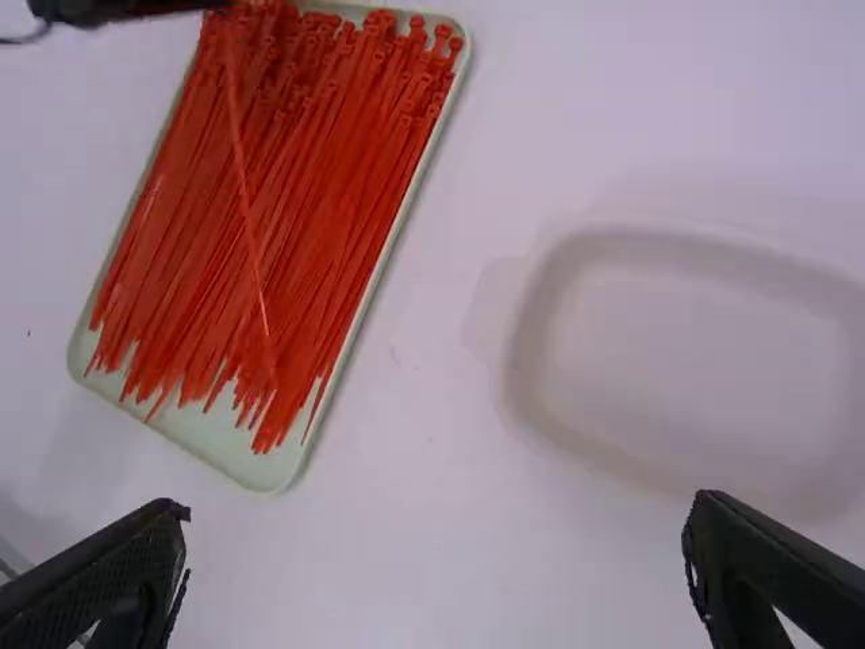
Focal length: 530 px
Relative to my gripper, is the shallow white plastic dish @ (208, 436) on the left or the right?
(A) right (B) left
(B)
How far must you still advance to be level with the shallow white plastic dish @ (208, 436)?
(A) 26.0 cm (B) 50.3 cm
(A)
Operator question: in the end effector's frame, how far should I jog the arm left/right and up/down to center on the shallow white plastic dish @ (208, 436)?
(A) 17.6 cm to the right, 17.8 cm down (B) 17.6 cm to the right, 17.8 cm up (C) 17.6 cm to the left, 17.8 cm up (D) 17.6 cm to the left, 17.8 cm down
(D)
